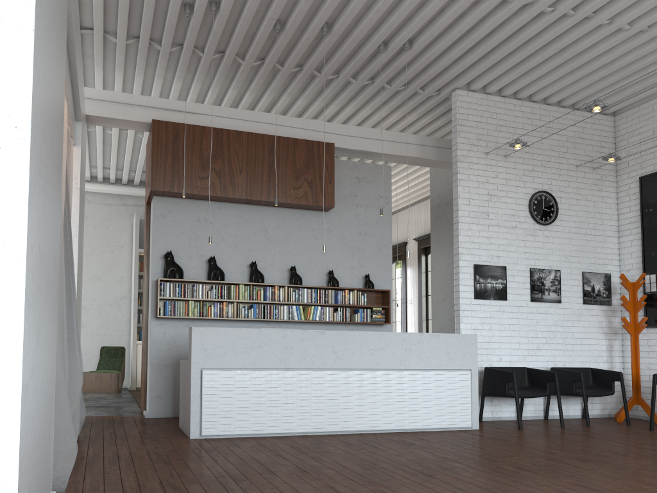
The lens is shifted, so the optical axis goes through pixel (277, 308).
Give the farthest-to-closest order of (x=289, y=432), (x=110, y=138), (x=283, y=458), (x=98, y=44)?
(x=110, y=138) > (x=98, y=44) > (x=289, y=432) > (x=283, y=458)

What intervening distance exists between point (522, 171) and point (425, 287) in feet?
19.0

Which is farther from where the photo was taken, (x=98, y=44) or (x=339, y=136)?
(x=339, y=136)

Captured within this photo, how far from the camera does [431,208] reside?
10.4 m

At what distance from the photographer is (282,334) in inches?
239

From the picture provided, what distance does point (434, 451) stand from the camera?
206 inches

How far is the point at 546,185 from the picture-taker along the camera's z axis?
26.6 ft

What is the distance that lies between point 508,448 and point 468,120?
182 inches

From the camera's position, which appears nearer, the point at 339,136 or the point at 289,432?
the point at 289,432

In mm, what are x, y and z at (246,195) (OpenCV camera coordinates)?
(-394, -1530, 7587)

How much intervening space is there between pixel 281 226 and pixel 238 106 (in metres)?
2.11

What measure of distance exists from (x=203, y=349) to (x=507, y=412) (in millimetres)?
4443

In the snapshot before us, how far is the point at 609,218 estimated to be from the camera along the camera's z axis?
8.43 meters

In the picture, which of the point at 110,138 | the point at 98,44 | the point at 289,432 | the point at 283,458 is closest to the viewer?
the point at 283,458

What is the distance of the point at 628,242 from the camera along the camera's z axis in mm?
8296

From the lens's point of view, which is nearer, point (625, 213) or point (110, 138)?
point (625, 213)

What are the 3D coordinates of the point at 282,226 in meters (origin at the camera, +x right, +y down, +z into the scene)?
(0.09, -1.17, 8.00)

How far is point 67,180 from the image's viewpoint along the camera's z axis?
5.38m

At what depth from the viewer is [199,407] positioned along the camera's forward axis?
5.76m

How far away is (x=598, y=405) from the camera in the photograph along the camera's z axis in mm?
8151

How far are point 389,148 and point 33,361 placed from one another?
725cm

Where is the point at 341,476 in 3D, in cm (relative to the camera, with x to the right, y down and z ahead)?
(46, 124, 415)

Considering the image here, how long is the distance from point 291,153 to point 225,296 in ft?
7.28
